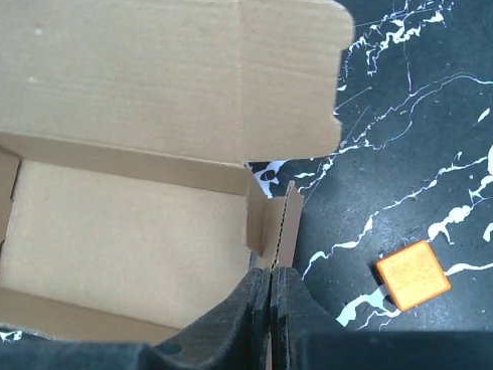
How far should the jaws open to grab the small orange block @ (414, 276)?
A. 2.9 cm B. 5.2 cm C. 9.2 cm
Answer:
A
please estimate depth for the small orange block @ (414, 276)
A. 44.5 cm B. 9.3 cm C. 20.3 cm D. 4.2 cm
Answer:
C
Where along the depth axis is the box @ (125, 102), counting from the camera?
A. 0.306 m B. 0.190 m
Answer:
B
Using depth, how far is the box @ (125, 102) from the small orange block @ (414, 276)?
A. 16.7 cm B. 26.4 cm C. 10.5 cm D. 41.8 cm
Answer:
A
